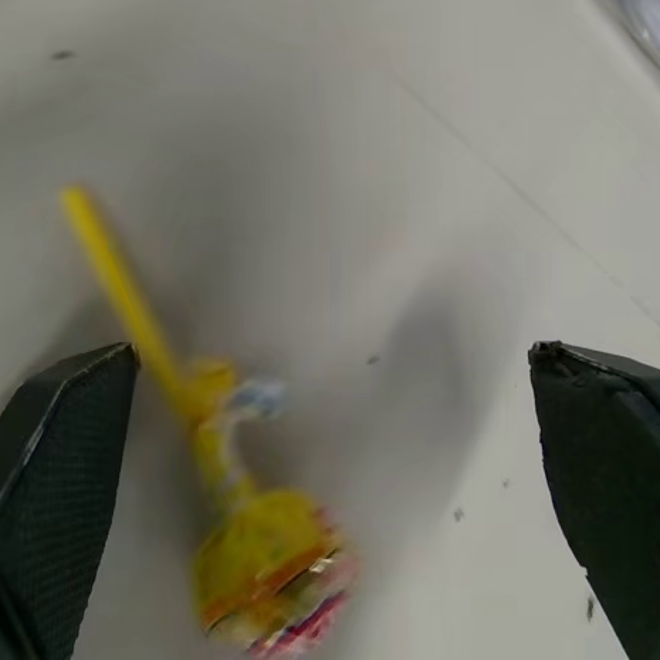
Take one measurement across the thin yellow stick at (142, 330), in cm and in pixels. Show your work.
Physical size: about 4.7 cm
Opposite edges: (69, 188), (189, 420)
Size in pixels = sqrt((189 - 69)^2 + (420 - 188)^2) = 261 px
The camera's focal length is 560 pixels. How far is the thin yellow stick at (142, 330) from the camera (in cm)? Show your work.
Distance = focal length * physical size / size in pixels = 560 * 4.7 / 261 = 10.1 cm
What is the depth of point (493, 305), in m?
0.135
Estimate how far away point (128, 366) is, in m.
0.098
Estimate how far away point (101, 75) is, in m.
0.109
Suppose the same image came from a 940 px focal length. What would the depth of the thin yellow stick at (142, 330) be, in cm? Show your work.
Distance = focal length * physical size / size in pixels = 940 * 4.7 / 261 = 16.9 cm
